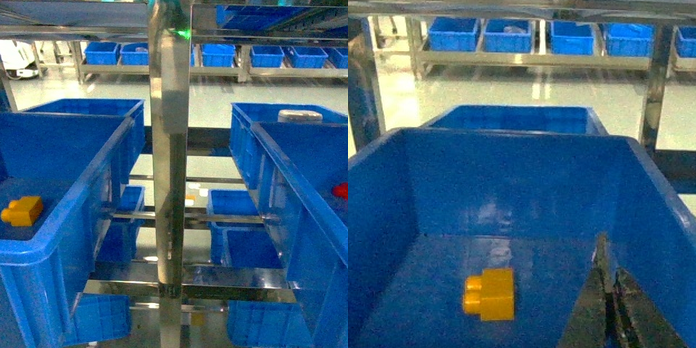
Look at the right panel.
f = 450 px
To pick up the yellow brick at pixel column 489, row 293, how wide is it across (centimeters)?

6.0 centimetres

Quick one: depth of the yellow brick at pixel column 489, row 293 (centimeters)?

51.3 centimetres

